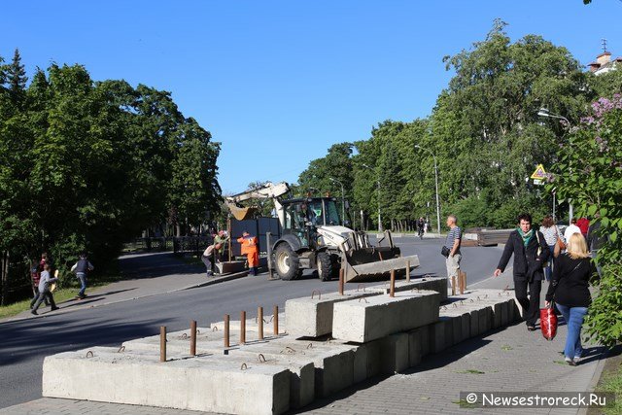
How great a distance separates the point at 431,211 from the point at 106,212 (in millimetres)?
53806

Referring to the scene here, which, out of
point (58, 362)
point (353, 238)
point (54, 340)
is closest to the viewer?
point (58, 362)

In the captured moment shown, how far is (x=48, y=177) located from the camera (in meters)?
25.3

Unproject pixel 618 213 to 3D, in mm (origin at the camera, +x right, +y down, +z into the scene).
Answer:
(3247, 62, 7363)

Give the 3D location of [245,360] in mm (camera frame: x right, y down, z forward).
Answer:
(-665, 1547, 7074)

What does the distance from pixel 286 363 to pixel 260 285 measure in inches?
647

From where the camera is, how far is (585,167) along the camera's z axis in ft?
26.4

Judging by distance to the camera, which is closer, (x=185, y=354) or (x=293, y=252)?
(x=185, y=354)

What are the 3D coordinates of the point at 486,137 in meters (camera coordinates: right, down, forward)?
(13.78, -5.50, 54.81)

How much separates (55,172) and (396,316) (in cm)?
2021

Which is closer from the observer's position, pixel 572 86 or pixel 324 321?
pixel 324 321

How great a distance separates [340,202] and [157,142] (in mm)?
36056

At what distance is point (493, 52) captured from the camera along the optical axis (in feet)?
171

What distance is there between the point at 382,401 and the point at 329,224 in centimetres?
1744

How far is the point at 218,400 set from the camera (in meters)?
6.32

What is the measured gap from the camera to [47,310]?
20.6 meters

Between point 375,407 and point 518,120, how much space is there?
163 feet

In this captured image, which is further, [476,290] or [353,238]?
[353,238]

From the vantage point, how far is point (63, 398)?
704cm

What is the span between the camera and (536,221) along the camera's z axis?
53406 mm

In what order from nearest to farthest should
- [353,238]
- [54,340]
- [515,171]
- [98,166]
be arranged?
[54,340] < [353,238] < [98,166] < [515,171]

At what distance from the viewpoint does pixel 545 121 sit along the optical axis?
5353 centimetres

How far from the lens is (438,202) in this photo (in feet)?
224
